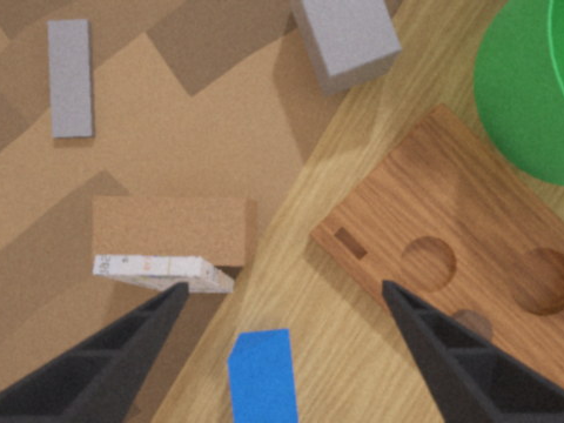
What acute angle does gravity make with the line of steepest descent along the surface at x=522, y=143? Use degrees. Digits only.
2

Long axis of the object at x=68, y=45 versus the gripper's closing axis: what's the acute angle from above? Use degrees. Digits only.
89

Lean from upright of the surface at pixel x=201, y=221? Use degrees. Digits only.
90

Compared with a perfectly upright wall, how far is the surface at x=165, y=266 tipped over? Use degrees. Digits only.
73

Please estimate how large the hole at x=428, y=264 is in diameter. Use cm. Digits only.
4

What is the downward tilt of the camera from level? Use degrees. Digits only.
88

